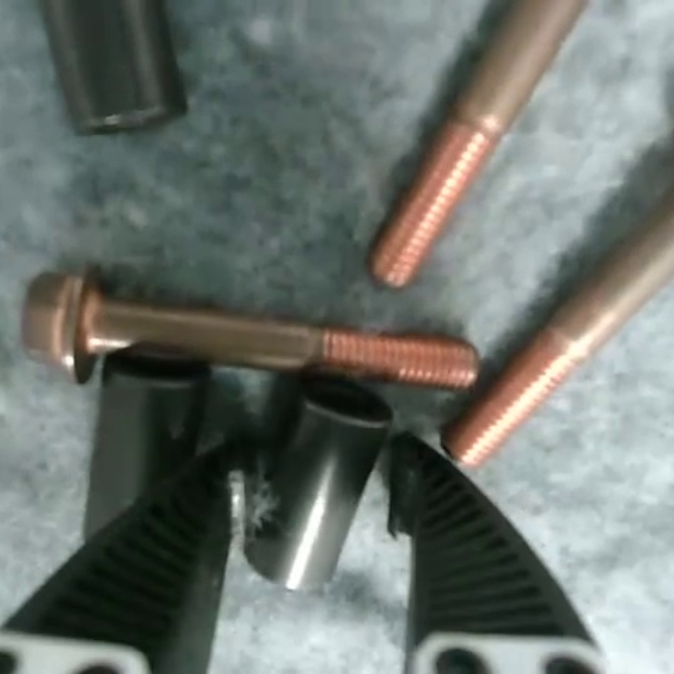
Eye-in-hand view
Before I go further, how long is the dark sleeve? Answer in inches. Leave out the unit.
1.5
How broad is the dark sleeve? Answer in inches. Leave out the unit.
0.6
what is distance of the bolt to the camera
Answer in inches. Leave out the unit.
4.0
